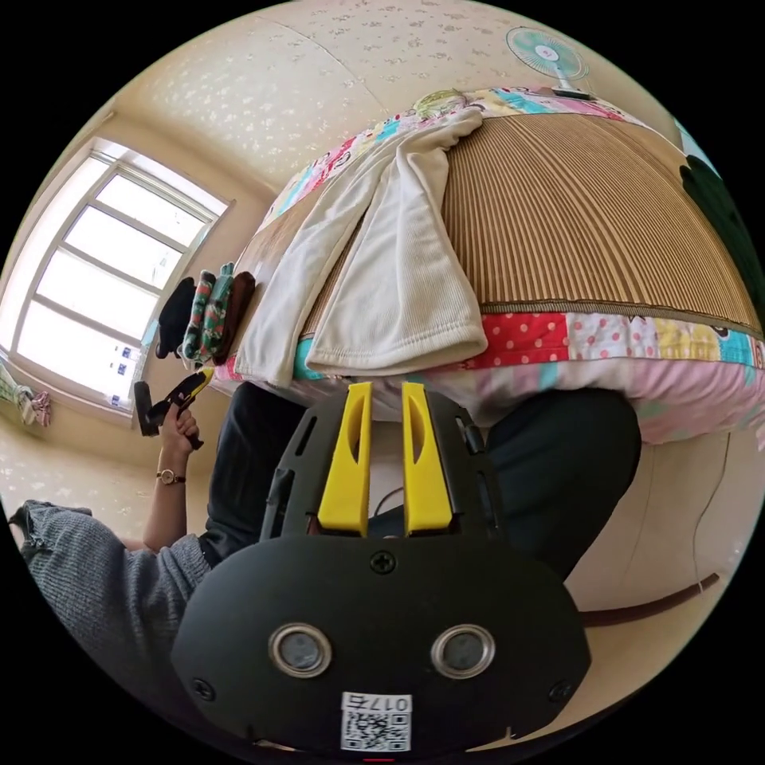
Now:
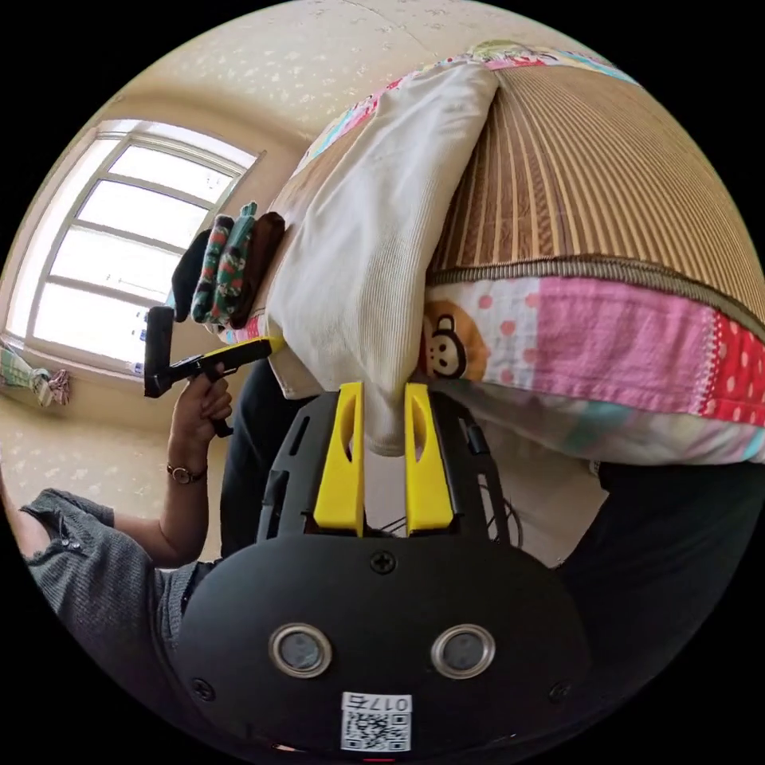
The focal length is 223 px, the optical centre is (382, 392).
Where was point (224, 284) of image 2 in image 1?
[210, 329]
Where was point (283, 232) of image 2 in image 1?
[254, 288]
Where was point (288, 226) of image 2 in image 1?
[258, 284]
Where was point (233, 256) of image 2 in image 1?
[217, 307]
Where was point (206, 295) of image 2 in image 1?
[195, 337]
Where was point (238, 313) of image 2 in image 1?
[219, 353]
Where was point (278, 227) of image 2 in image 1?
[250, 284]
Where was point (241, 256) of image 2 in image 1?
[223, 308]
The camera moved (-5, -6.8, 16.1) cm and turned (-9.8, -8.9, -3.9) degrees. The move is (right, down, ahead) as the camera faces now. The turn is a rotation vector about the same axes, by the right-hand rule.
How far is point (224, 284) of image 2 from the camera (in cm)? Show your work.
Match in image 1: (210, 329)
Lens distortion: too large to triangulate
Depth ≈ 37.4 cm
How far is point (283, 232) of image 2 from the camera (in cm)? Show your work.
Match in image 1: (254, 288)
Lens distortion: too large to triangulate
Depth ≈ 43.8 cm
